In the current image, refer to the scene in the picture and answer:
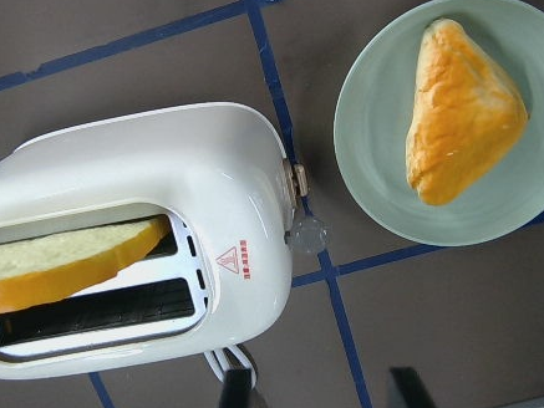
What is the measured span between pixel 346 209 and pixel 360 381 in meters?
0.181

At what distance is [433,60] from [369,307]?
234 millimetres

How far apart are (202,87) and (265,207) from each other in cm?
17.0

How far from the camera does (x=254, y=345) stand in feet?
1.803

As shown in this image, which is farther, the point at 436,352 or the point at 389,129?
the point at 436,352

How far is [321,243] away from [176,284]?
94mm

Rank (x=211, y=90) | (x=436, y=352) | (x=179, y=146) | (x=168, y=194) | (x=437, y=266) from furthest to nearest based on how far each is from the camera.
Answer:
1. (x=436, y=352)
2. (x=437, y=266)
3. (x=211, y=90)
4. (x=179, y=146)
5. (x=168, y=194)

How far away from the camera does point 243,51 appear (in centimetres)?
45.2

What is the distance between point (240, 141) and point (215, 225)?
0.219 feet

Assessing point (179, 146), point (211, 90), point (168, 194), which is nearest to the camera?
point (168, 194)

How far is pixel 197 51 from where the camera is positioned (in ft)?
1.486

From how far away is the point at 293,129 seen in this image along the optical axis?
1.557 ft

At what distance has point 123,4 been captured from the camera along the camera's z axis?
0.441 meters

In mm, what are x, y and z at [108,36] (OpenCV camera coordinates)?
(-128, -131, 450)

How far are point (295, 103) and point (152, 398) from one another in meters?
0.325

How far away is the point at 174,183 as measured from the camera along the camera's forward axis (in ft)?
1.056

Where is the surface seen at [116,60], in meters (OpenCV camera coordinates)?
(-0.124, -0.114, 0.456)

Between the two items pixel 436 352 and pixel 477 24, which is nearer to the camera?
pixel 477 24

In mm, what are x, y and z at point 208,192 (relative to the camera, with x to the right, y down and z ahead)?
(-36, -7, 322)

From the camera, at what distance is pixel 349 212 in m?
0.499

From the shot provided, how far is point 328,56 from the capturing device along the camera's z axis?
452mm

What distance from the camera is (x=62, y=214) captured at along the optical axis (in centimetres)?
32.8

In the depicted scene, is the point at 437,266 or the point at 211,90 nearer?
the point at 211,90
